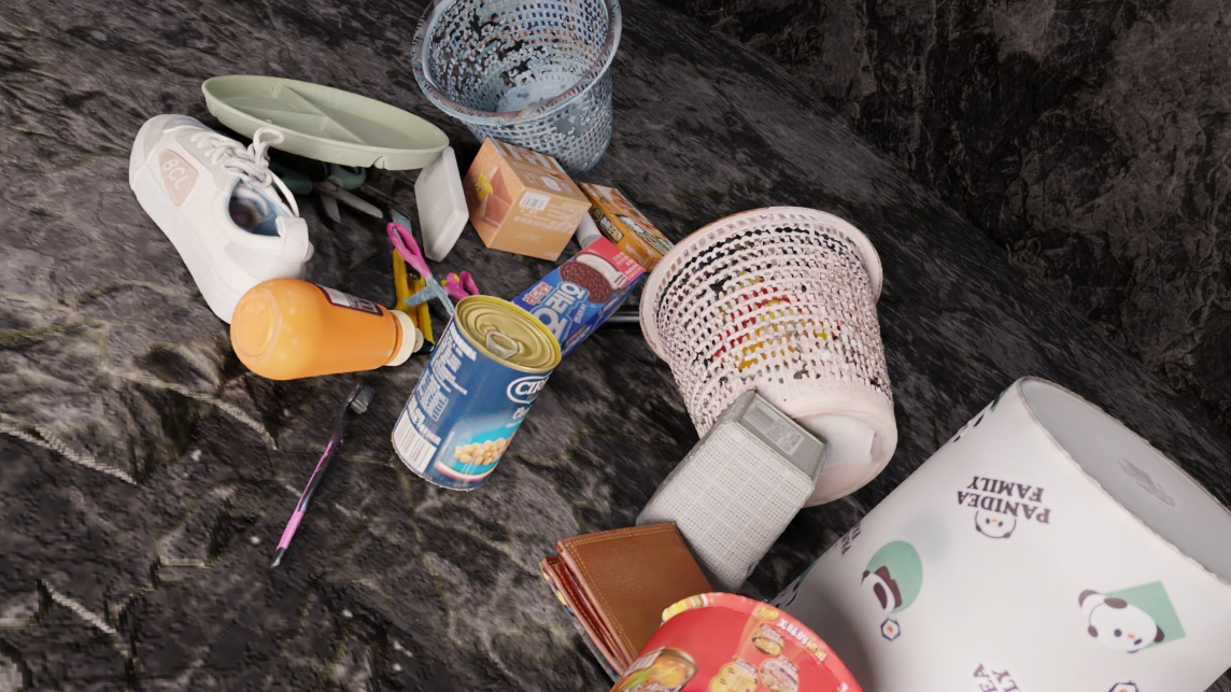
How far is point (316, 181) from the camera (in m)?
0.89
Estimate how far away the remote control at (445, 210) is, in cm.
94.7
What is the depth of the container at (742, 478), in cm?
73.0
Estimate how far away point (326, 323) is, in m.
0.65
